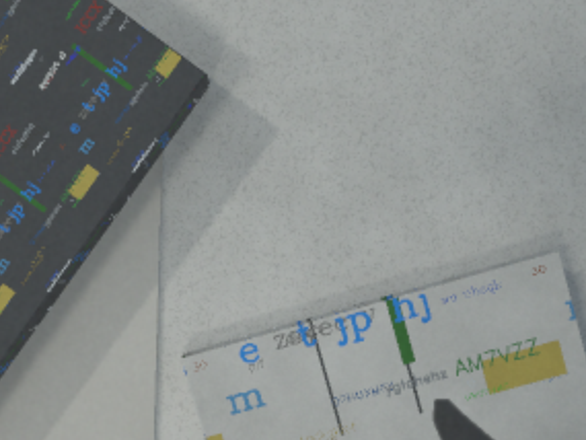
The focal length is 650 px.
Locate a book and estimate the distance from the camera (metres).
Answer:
[362, 428], 0.264 metres

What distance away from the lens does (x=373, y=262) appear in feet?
0.904

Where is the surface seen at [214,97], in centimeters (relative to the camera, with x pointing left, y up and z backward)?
(3.3, 5.0, -27.1)

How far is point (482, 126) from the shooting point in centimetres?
27.9

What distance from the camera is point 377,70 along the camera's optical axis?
10.84 inches

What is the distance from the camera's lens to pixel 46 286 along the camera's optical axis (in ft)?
0.794

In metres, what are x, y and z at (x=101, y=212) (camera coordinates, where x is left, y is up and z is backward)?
(0.073, 0.003, -0.243)

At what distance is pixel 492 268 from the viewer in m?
0.278

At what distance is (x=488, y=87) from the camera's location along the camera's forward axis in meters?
0.279

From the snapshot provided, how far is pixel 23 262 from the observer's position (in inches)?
9.50

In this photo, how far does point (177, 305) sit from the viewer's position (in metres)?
0.270
